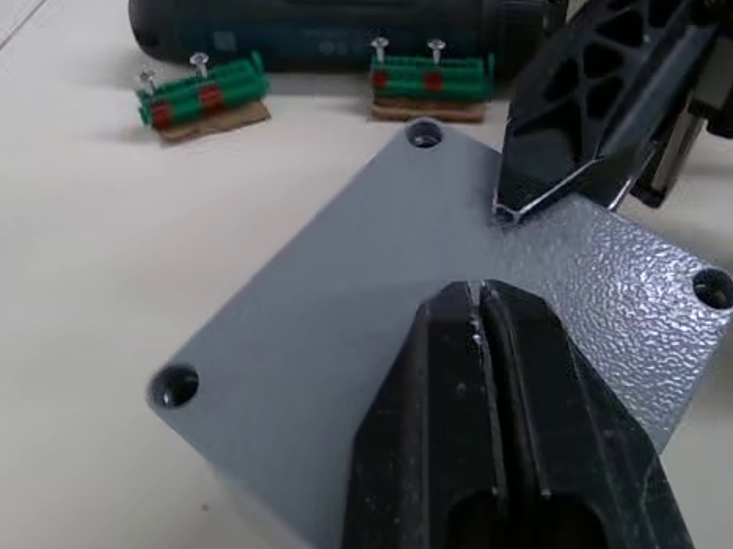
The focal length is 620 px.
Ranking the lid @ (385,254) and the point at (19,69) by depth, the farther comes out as the point at (19,69).
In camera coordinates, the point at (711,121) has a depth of 15 cm.
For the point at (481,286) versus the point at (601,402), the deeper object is the point at (481,286).
